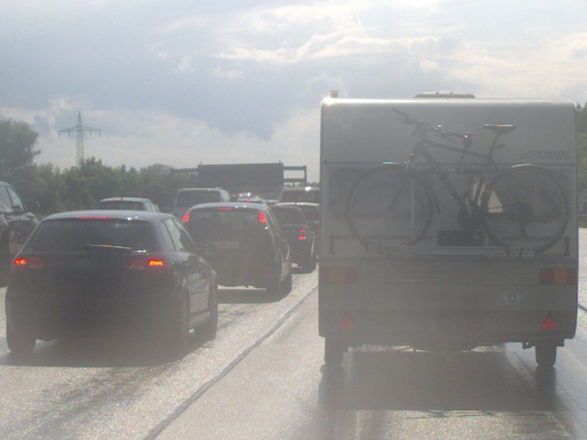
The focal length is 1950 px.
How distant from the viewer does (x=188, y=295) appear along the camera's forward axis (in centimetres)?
1824

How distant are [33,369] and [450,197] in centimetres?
426

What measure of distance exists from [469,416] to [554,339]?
93.3 inches

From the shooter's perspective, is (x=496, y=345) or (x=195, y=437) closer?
(x=195, y=437)

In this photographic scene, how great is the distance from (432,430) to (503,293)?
2.88 meters

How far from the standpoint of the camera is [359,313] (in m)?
15.8

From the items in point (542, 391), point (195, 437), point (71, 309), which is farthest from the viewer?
point (71, 309)

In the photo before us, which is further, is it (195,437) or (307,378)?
(307,378)

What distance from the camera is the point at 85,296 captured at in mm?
18177

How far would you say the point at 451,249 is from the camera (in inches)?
620

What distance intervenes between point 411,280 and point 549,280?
111 cm

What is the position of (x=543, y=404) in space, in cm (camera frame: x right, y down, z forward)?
(201, 148, 1567)

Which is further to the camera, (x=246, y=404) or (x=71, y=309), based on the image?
(x=71, y=309)

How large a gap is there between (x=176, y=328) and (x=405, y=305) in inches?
124

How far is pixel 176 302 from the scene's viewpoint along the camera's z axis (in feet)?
59.9

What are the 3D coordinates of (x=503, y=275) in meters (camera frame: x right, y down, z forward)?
(1.69, 0.44, 15.70)

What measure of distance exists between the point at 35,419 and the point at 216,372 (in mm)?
3755

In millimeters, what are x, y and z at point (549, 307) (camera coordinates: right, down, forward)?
(2069, 702, 15738)

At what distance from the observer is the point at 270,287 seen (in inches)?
1164

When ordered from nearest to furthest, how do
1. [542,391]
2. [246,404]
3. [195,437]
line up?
[195,437] < [246,404] < [542,391]

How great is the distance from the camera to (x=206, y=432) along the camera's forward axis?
1287cm

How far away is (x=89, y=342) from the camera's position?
18327mm

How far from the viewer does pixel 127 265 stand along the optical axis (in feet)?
59.0
